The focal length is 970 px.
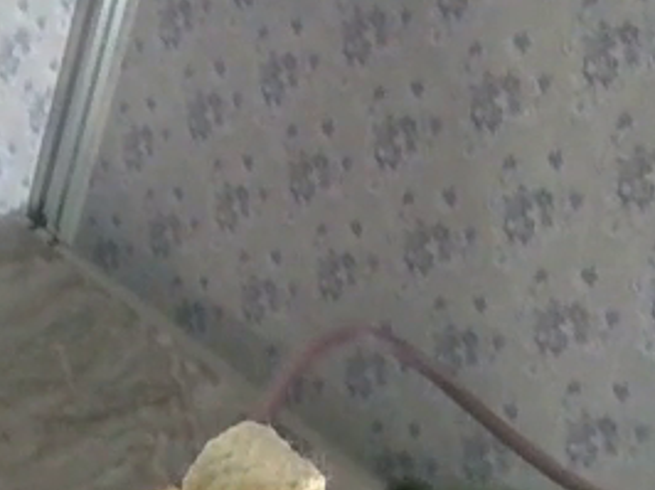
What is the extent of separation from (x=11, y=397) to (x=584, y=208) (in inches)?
17.17

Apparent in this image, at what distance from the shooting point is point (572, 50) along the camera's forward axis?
69.0 centimetres

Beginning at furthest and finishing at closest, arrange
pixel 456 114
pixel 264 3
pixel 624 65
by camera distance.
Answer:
pixel 264 3 → pixel 456 114 → pixel 624 65

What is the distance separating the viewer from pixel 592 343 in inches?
29.07

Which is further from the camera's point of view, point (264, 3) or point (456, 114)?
point (264, 3)

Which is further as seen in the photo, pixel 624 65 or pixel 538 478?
pixel 538 478

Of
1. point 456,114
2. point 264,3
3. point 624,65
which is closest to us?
point 624,65

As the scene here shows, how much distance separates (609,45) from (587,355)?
224 mm

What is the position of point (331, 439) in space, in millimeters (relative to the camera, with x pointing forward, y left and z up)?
(875, -1, -171)

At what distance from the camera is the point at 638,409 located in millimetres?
733

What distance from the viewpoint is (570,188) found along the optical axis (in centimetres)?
71.7

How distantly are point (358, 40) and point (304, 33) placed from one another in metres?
0.05

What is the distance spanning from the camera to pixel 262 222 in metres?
0.86

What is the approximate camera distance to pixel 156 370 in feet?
2.59

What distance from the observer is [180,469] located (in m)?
0.71

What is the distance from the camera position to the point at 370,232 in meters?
0.81

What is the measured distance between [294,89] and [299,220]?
112 mm

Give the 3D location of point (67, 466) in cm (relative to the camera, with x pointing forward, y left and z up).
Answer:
(66.4, 18.1, -15.4)

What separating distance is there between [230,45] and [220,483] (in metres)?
0.77

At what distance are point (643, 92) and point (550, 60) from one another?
0.215 ft

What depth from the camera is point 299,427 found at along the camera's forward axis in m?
0.81

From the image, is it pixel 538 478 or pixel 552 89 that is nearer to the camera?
pixel 552 89

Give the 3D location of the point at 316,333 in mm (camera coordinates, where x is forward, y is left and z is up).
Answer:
(857, 12, -76)
